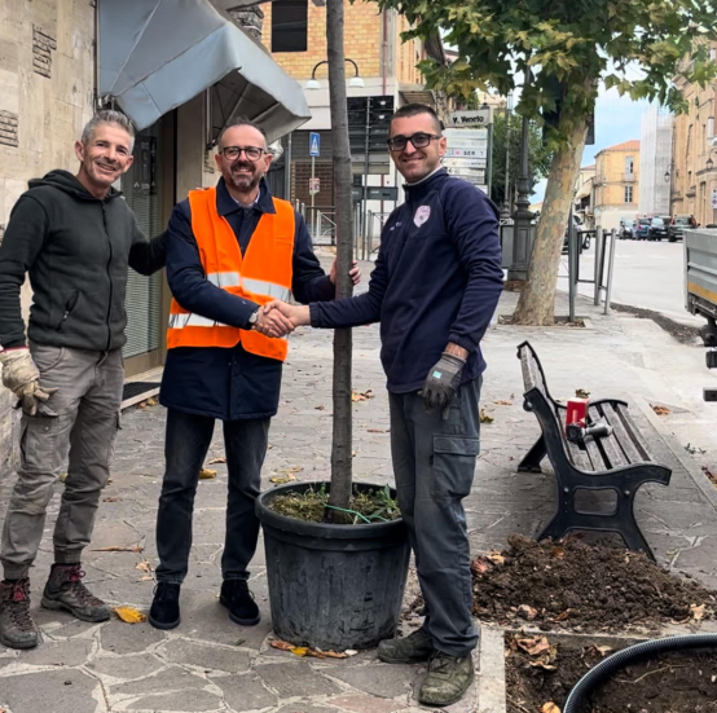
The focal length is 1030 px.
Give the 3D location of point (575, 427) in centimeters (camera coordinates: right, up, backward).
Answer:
(124, -41, -588)

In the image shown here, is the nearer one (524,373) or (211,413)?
(211,413)

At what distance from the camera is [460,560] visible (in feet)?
12.2

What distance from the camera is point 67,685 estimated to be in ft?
12.1

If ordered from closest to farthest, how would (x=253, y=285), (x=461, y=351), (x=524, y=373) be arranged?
(x=461, y=351)
(x=253, y=285)
(x=524, y=373)

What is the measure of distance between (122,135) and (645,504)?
394 cm

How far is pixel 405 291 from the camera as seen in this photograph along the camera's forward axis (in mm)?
3678

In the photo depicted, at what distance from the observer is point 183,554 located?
167 inches

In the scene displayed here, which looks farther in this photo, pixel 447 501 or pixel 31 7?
pixel 31 7

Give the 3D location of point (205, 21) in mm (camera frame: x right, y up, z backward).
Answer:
(-1164, 2545, -7851)

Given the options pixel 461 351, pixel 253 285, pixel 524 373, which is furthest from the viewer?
pixel 524 373

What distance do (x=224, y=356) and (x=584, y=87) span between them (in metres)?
12.2

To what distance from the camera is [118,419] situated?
4.40 meters

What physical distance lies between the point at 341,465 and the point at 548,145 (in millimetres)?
11514

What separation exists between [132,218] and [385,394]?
19.0 ft

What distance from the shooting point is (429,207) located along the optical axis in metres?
3.64

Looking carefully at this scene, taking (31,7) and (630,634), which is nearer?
(630,634)

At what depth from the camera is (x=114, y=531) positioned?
559cm

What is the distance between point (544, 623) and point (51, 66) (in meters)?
4.93

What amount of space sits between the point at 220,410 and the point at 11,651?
1.21 m

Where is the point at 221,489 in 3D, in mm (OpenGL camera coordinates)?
(-862, -842, -6508)

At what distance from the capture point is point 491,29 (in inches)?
541

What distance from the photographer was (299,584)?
3932 millimetres
